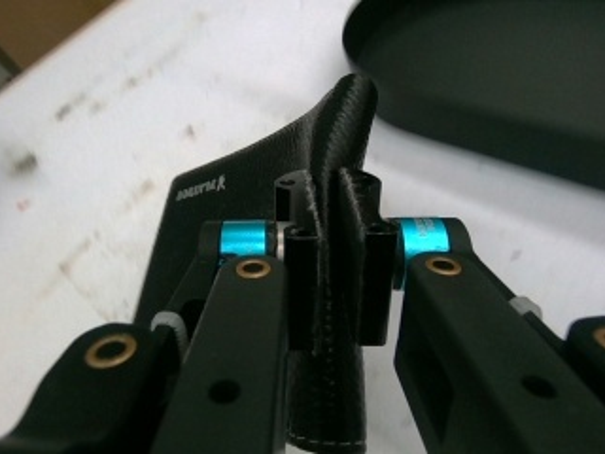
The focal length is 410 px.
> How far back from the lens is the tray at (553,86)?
0.20 metres
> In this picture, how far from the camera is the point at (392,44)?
0.26 metres
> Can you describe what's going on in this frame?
A black gripper with bright blue cylindrical parts is pinching a black leather item that looks like a wallet, with stitched edges and a small light logo. A dark tray with a raised rim and rounded end sits behind it at the upper right. Everything is over a white, scuffed surface.
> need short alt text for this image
Gripper holding a black leather item near a dark tray
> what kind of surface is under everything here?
It's a white surface with smudges and stains.
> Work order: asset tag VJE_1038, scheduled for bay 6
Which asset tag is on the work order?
The asset tag is VJE_1038.
